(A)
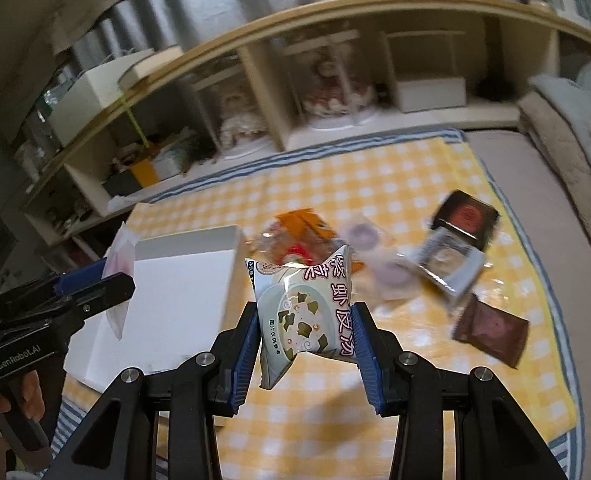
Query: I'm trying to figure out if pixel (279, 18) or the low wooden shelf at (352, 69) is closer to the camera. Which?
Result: pixel (279, 18)
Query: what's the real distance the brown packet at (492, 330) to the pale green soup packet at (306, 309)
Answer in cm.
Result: 22.1
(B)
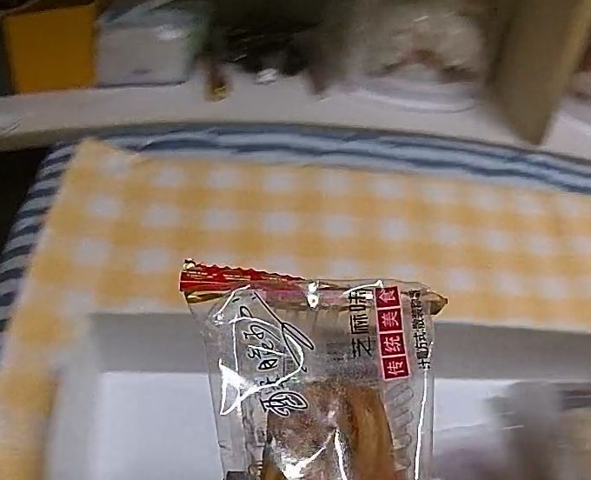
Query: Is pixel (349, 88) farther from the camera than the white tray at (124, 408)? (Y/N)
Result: Y
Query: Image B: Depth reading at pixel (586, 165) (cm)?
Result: 46.5
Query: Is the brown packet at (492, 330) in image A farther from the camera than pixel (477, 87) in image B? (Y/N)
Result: N
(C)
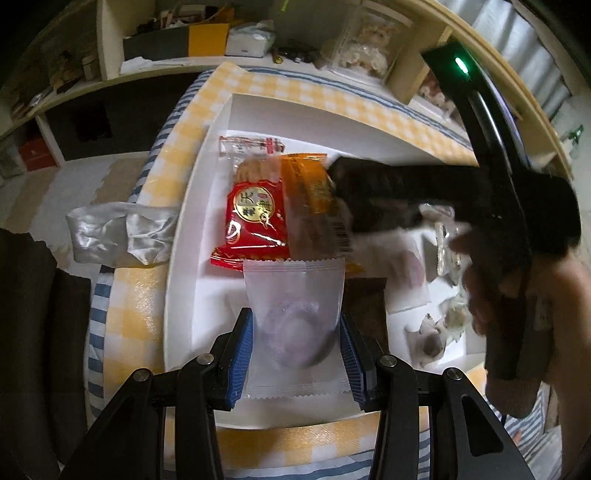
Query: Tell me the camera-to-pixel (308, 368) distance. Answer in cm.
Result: 11.4
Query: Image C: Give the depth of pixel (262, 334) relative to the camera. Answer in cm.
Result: 11.7
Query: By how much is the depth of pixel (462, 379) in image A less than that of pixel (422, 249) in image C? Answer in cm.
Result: 18.4
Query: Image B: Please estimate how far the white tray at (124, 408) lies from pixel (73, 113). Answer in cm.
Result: 30.0
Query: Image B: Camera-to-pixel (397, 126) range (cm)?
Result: 46.7
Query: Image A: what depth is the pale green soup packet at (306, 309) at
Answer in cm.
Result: 10.2
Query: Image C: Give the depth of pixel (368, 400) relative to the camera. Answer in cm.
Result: 6.8
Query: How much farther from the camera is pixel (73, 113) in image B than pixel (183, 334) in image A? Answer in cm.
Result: 14.8
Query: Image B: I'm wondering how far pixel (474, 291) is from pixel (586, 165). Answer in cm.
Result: 22.0
